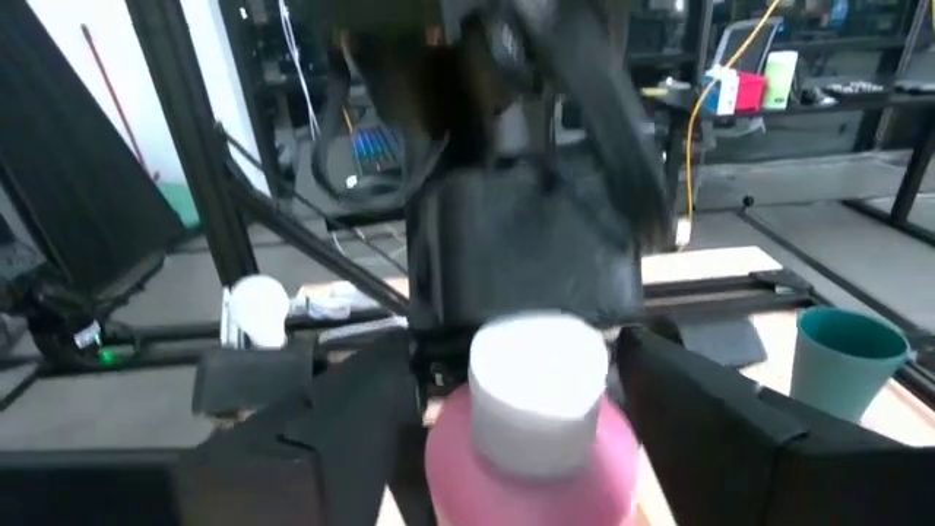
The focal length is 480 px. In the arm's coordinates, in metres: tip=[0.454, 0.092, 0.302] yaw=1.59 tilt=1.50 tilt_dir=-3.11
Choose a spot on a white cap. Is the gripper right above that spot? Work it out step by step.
White cap: pixel (536, 376)
Spot straight below the gripper: (522, 342)
Error right in the image ~ 0.002 m
Error up in the image ~ -0.014 m
Image right, in the arm's axes = (cos(yaw), sin(yaw)) = (cos(1.59), sin(1.59)) = (-0.019, 1.000)
Image up, in the arm's axes = (-sin(yaw), cos(yaw)) = (-1.000, -0.019)
Move = error right * image right + error up * image up = 0.002 * (-0.019, 1.000) + (-0.014) * (-1.000, -0.019) = (0.014, 0.002) m
Goal = tip + move = (0.454, 0.092) + (0.014, 0.002) = (0.468, 0.094) m
Distance to move = sqrt(0.014**2 + 0.002**2) = 0.014 m
Lined up (within 0.02 m)? 0.014 < 0.02, so yes
